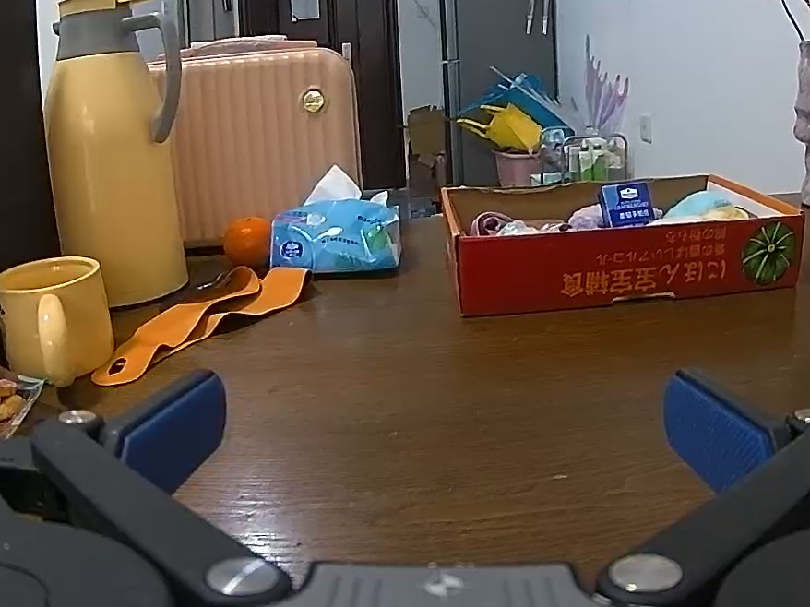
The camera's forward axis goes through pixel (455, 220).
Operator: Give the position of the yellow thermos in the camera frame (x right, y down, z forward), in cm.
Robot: (-32.3, -5.1, 60.4)
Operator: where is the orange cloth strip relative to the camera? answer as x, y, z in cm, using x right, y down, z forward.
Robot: (-21.3, 9.9, 56.9)
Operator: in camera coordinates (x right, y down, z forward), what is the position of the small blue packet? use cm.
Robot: (18.8, -0.2, 71.9)
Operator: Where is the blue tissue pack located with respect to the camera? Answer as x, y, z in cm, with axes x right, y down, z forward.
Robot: (-11.3, 3.1, 70.3)
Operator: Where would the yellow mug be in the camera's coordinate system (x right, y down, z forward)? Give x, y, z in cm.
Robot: (-27.8, 7.6, 42.2)
